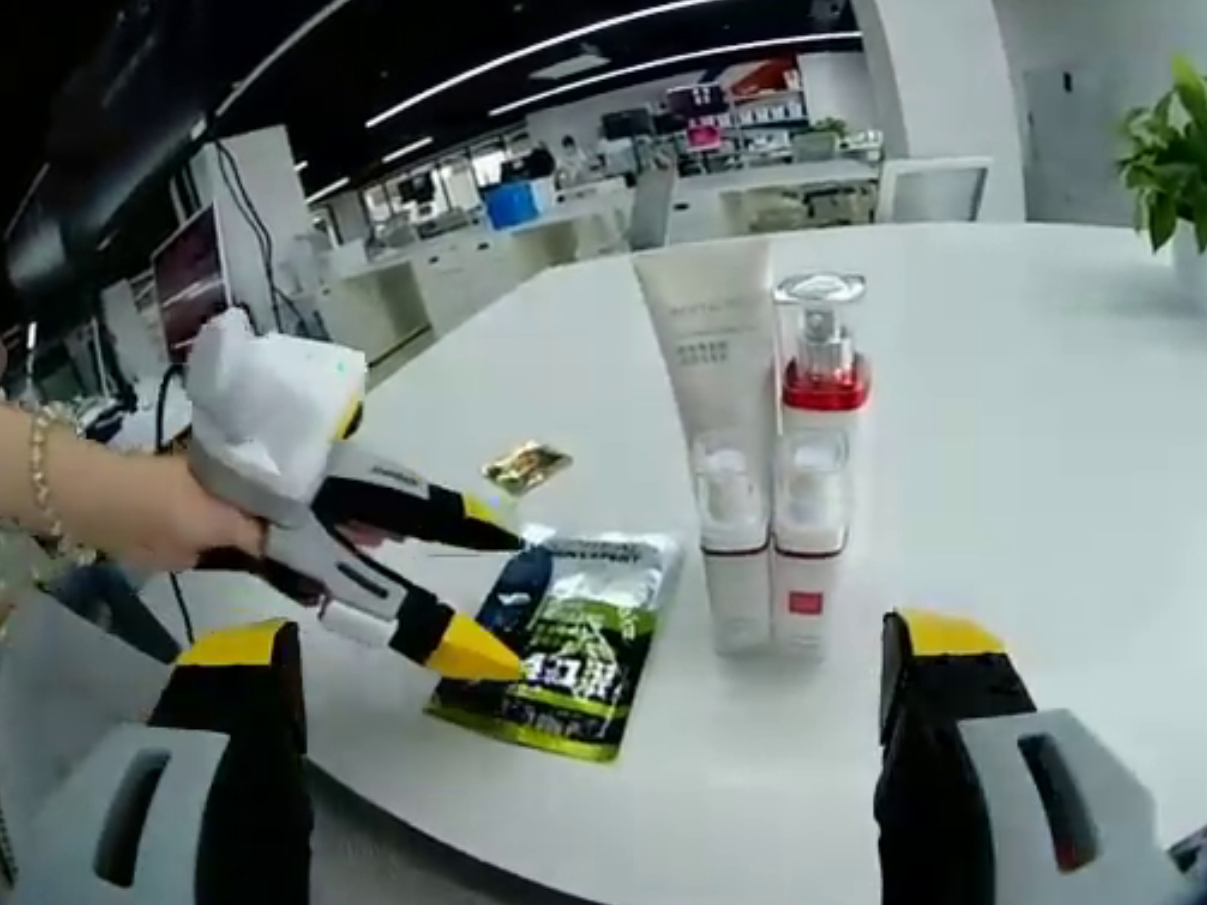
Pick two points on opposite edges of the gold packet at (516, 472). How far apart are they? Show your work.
True size ≈ 6.2 cm
Endpoints: (494, 484), (556, 451)
Size in pixels = √((556 − 494)² + (484 − 451)²) = 70 px
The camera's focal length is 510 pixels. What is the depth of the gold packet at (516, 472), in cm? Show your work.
Depth = focal length × true size / size in pixels = 510 × 6.2 / 70 = 45.2 cm
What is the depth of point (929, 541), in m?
0.24
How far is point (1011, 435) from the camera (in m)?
0.28
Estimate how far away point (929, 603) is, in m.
0.21
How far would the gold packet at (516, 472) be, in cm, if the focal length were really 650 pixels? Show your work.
Depth = focal length × true size / size in pixels = 650 × 6.2 / 70 = 57.6 cm
